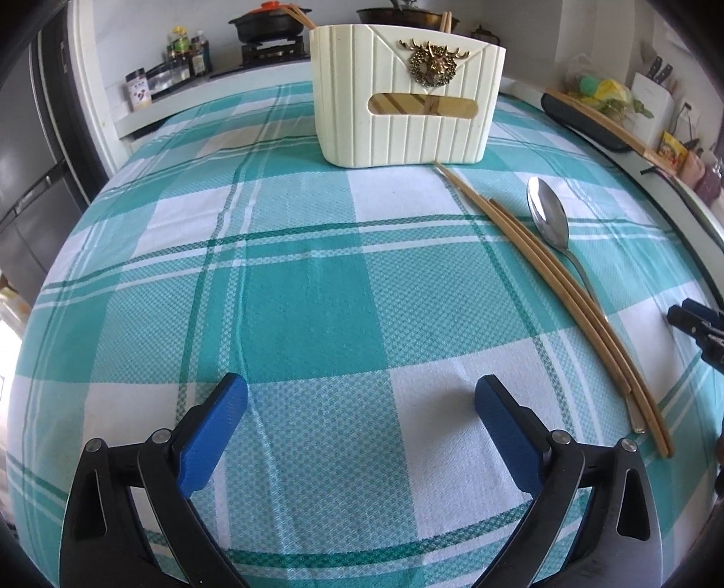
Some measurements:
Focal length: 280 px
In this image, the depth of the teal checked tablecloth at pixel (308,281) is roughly 15 cm.
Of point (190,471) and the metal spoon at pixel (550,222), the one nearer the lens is point (190,471).
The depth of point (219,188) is 21 cm.
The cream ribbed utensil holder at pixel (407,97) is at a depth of 17 cm.
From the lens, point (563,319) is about 13 cm away.
